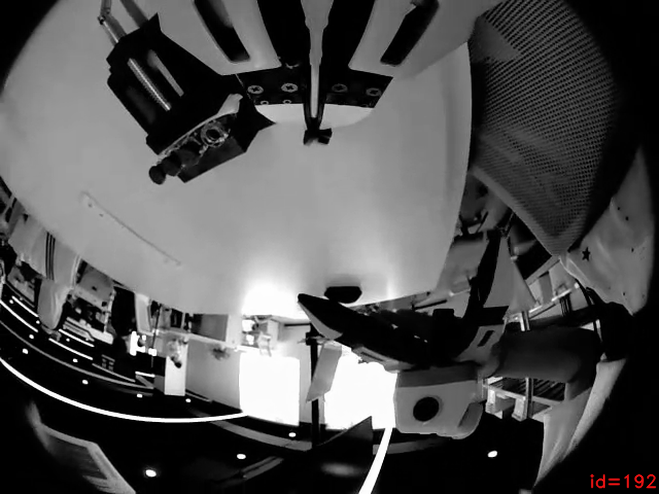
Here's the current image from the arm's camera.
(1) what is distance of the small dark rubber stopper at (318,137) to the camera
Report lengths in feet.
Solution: 0.4
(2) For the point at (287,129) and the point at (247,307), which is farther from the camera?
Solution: point at (247,307)
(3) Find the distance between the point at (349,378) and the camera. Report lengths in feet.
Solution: 11.4
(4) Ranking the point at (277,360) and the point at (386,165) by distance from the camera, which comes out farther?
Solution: point at (277,360)
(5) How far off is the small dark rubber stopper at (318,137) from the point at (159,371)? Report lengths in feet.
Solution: 13.8
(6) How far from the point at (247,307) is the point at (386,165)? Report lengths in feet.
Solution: 2.3
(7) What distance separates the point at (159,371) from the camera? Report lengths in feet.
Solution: 7.7
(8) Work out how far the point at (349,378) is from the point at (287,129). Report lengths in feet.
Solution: 14.7
